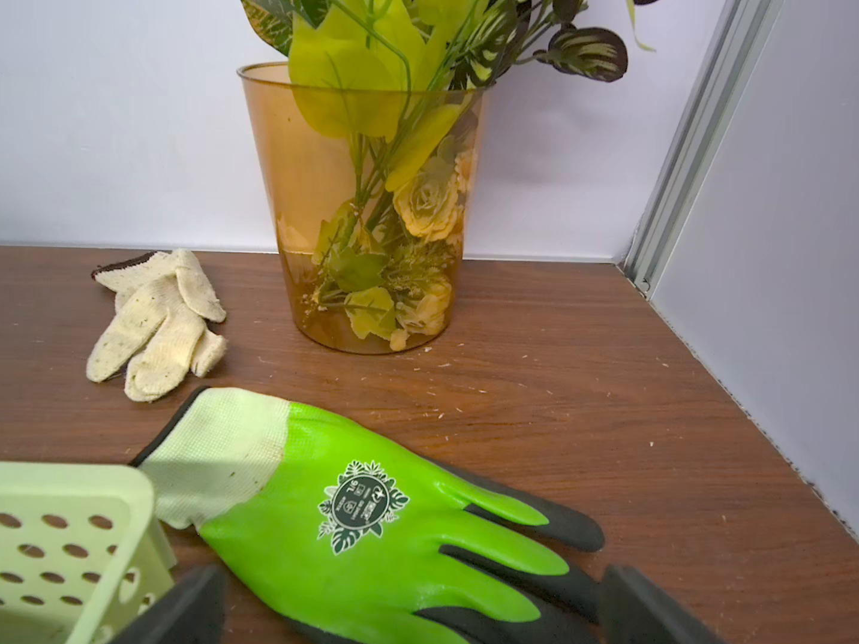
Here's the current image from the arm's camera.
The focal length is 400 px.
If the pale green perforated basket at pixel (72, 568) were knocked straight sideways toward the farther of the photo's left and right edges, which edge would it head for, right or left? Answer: Right
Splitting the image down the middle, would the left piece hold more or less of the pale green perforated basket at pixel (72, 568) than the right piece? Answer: More
